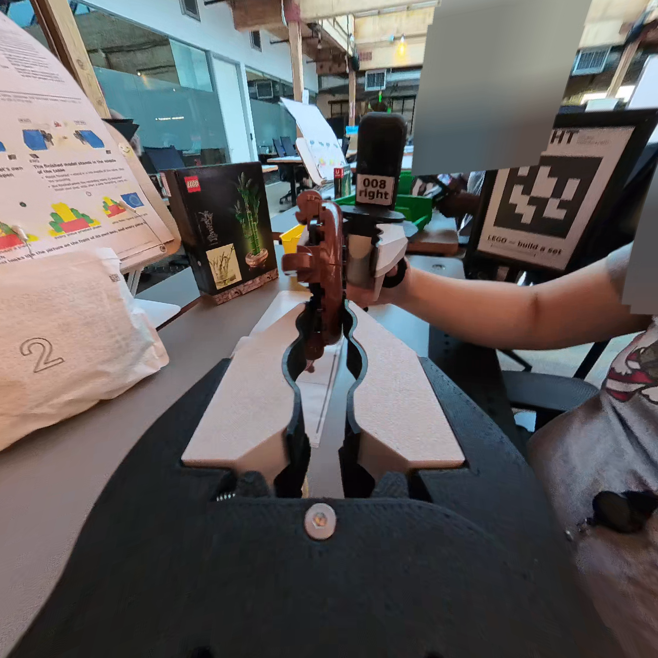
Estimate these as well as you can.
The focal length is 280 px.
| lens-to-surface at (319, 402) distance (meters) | 0.38 |
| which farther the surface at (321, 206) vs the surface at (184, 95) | surface at (184, 95) |
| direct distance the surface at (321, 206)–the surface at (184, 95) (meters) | 6.52 |
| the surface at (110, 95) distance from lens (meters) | 3.71 |
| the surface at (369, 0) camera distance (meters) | 4.68 |
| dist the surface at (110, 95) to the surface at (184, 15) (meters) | 2.12 |
